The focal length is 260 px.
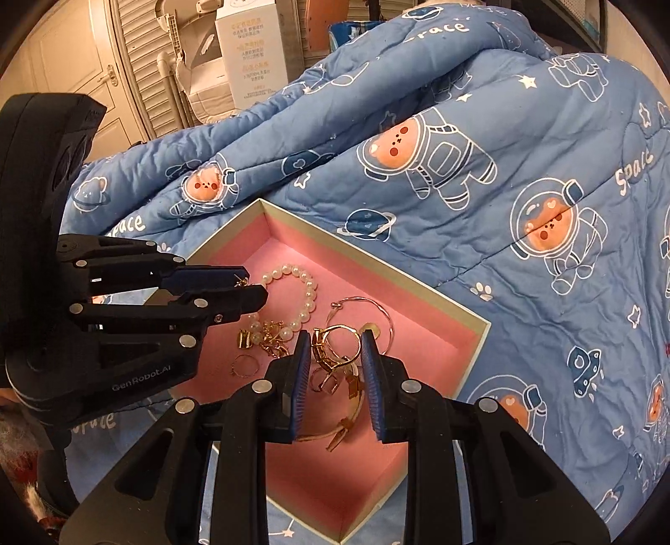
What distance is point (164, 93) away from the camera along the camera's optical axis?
0.815 m

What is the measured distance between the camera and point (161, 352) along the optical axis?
0.073m

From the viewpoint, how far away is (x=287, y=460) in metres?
0.132

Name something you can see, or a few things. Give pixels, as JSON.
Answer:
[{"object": "louvred door", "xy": [138, 63]}, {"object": "chunky gold ring", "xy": [335, 342]}]

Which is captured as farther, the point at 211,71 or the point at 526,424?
the point at 211,71

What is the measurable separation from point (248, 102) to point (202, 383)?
1.578ft

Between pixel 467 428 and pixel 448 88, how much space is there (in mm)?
290

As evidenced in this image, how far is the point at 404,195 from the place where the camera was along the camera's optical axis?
205 mm

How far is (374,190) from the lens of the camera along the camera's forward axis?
214mm

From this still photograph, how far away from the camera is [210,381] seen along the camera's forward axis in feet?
0.542

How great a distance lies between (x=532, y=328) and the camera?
0.167m

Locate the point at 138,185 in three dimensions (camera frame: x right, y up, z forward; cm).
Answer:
(-22.3, 9.6, 21.9)

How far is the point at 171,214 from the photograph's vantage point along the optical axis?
0.761 feet

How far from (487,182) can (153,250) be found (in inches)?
9.46

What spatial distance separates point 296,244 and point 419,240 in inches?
4.25

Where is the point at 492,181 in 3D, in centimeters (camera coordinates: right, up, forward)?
(12.1, 6.8, 16.2)

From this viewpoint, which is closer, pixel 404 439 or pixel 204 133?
pixel 404 439

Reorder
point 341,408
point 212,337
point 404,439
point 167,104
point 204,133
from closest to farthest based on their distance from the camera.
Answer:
point 404,439, point 341,408, point 212,337, point 204,133, point 167,104
